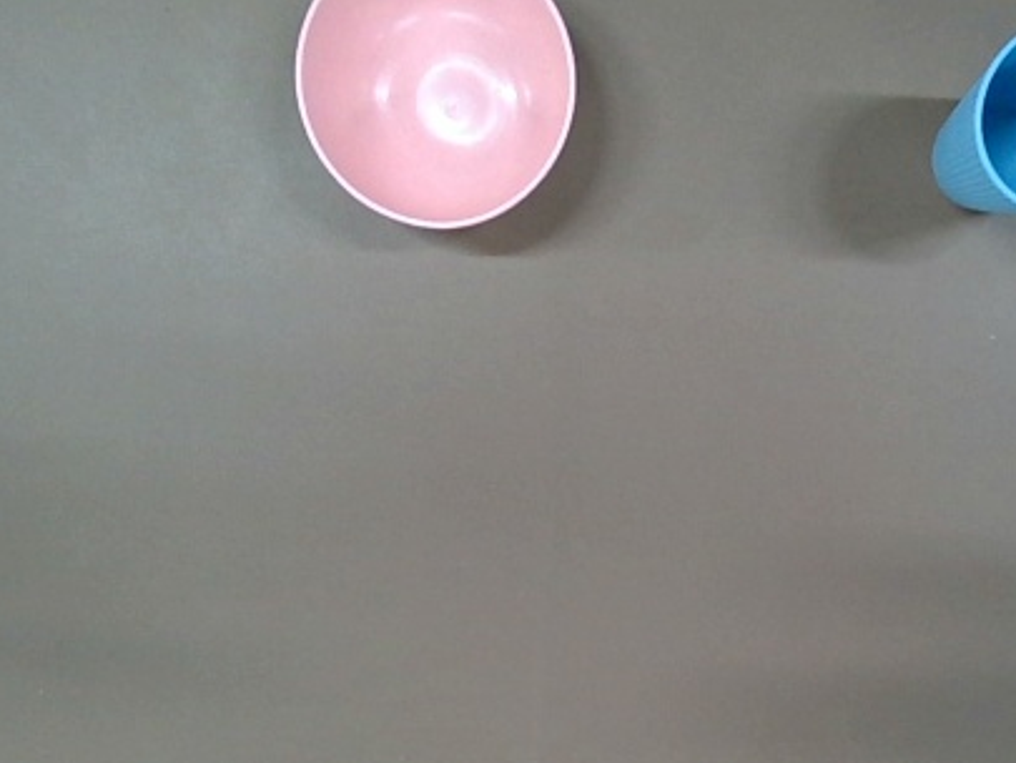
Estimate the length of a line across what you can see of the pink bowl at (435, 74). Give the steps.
Physical size ~ 13.4 cm
Edge pixels: (297, 79), (573, 79)
Apparent size = 573 - 297 = 276 px
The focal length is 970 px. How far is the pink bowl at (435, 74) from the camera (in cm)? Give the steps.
Depth = focal length * physical size / apparent size = 970 * 13.4 / 276 = 47.1 cm
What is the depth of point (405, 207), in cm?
49.0
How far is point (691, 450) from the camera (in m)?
0.55
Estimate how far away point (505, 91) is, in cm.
50.2
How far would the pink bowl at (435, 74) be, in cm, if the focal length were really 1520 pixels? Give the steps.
Depth = focal length * physical size / apparent size = 1520 * 13.4 / 276 = 73.8 cm
